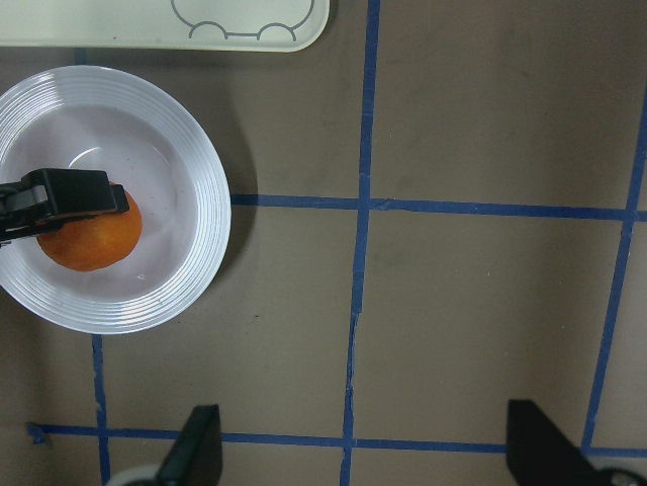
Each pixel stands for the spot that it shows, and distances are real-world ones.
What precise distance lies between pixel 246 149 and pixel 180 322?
0.173 meters

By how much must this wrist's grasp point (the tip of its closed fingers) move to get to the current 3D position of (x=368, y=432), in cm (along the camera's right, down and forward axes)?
(3.0, 12.9, 30.4)

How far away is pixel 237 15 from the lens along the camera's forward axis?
1.252 feet

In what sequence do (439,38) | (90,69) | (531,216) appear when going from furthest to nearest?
(531,216)
(439,38)
(90,69)

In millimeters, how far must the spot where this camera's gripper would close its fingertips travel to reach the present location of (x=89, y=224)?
275

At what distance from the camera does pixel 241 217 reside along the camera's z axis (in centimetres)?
41.9

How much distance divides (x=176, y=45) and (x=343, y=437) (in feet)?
1.277

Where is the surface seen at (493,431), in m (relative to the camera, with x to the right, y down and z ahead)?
(0.165, 0.186, 0.462)

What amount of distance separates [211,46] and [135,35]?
6.4cm

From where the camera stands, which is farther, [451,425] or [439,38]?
[451,425]

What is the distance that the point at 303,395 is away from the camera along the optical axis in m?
0.456

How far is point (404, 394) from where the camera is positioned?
17.90 inches

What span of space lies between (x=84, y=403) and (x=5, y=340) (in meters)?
0.095

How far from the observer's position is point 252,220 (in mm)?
420

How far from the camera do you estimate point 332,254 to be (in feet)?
1.396

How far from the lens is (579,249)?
42.2 cm

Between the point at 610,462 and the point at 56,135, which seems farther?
the point at 610,462

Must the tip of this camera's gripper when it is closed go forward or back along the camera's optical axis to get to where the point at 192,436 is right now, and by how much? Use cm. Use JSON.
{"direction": "back", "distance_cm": 3.6}

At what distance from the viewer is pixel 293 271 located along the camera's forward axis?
430 millimetres

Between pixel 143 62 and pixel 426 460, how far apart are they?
45.3 centimetres

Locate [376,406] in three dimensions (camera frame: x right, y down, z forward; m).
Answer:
(0.050, 0.159, 0.458)

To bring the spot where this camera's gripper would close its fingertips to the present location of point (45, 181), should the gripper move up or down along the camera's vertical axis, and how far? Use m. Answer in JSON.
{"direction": "up", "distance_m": 0.093}

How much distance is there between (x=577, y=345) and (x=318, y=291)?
24.9cm

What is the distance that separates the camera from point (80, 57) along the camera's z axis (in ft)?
1.286

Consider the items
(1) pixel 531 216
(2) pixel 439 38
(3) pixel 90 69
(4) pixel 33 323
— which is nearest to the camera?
(3) pixel 90 69

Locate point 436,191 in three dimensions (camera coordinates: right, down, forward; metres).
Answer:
(0.097, -0.045, 0.412)

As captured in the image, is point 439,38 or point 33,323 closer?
point 439,38
